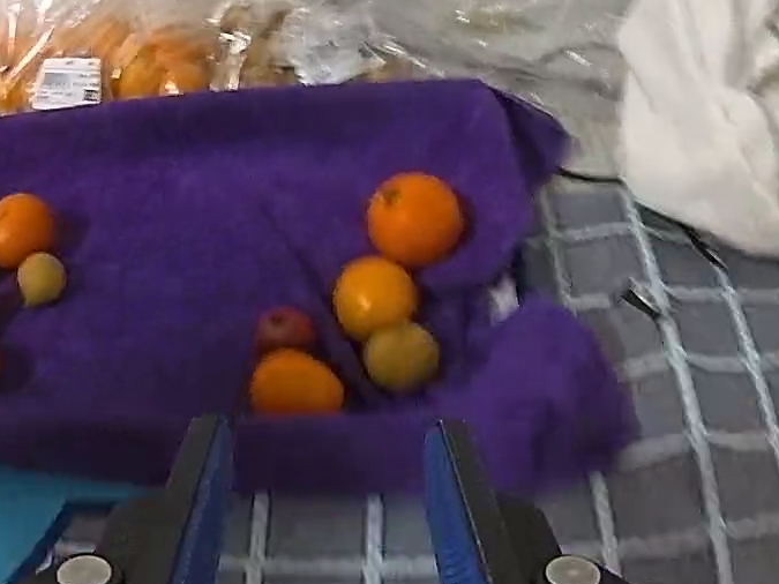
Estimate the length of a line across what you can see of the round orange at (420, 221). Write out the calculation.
Physical size ≈ 4.3 cm
Opposite edges: (371, 197), (458, 240)
Size in pixels = √((458 − 371)² + (240 − 197)²) = 97 px
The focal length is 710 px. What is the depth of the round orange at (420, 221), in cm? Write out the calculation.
Distance = focal length × physical size / size in pixels = 710 × 4.3 / 97 = 31.5 cm
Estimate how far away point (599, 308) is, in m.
0.302
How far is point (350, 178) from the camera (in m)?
0.376
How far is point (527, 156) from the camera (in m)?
0.368
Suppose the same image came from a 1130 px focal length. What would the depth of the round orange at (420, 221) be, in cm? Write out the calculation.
Distance = focal length × physical size / size in pixels = 1130 × 4.3 / 97 = 50.1 cm
